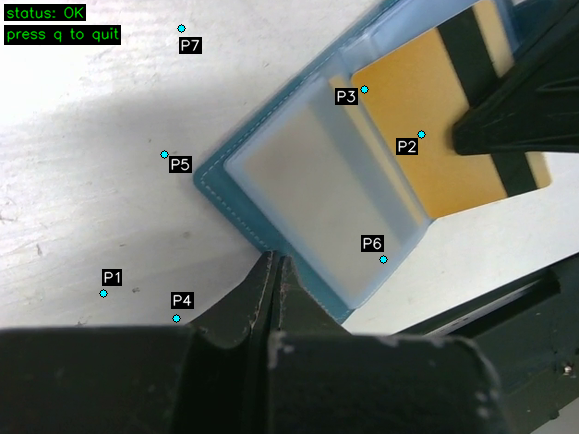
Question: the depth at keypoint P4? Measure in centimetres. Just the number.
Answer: 15

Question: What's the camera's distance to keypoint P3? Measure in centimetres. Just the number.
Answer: 15

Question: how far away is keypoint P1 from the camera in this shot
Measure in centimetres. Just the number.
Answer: 14

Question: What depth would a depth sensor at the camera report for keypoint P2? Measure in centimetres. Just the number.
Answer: 16

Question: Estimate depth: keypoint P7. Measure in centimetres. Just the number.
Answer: 12

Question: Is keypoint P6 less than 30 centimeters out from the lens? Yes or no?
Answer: Yes

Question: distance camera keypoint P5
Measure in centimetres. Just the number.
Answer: 13

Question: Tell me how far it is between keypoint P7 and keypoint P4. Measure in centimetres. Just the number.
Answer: 11

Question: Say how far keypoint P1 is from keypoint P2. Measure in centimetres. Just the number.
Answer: 14

